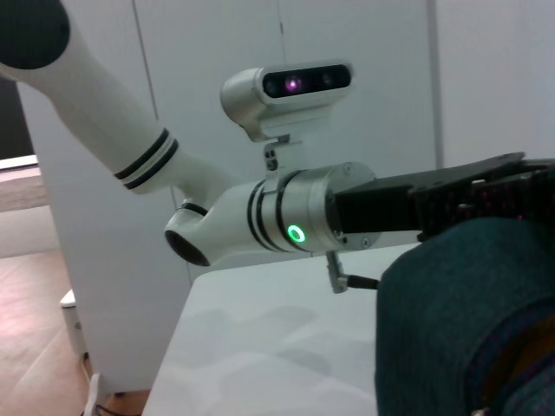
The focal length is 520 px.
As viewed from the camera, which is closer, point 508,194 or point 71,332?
point 508,194

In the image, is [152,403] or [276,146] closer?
[276,146]

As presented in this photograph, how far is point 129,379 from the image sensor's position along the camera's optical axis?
1.636 meters

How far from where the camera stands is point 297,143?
0.329 meters

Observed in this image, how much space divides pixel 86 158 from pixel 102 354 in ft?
2.012

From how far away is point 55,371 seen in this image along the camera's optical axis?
1917 mm

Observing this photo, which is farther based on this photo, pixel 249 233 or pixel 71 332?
pixel 71 332

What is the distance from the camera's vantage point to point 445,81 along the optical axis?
1241 millimetres

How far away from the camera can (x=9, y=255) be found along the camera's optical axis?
3.066 metres

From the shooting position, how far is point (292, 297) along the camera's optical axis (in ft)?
1.993

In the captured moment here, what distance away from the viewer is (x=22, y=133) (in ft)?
12.218

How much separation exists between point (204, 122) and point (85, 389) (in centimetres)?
102.8

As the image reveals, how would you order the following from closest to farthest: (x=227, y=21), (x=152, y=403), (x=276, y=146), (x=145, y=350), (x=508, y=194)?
1. (x=508, y=194)
2. (x=276, y=146)
3. (x=152, y=403)
4. (x=227, y=21)
5. (x=145, y=350)

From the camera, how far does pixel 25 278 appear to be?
281.9 centimetres

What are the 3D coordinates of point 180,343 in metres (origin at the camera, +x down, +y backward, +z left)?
(0.136, -0.537, 0.104)

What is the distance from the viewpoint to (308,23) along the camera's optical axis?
4.221ft

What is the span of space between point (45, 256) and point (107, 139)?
299.9 cm

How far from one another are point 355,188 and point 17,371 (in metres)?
2.042

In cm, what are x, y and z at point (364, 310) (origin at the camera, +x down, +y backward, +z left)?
(10.7, -55.9, -8.7)

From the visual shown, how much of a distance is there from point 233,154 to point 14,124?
2.920 m

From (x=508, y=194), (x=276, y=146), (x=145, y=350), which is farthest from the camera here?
(x=145, y=350)

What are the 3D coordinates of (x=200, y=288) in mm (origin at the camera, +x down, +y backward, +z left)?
(99, -663, 104)

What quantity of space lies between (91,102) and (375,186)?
0.722ft
